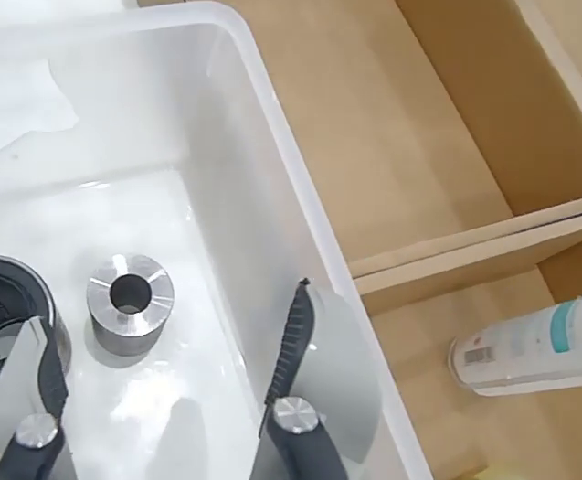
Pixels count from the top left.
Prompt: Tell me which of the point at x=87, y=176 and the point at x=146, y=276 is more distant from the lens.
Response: The point at x=87, y=176 is farther.

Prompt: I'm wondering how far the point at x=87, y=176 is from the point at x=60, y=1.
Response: It comes to 5.7 in.

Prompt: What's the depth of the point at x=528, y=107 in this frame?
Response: Depth: 12.8 in.

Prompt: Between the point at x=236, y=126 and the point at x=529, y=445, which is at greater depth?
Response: The point at x=529, y=445, it's more distant.

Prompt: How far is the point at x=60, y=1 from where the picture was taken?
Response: The point at x=60, y=1 sits about 11.7 in away.

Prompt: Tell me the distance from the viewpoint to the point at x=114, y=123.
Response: It's 8.6 in away.

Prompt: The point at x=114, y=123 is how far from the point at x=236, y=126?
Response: It's about 2.6 in.

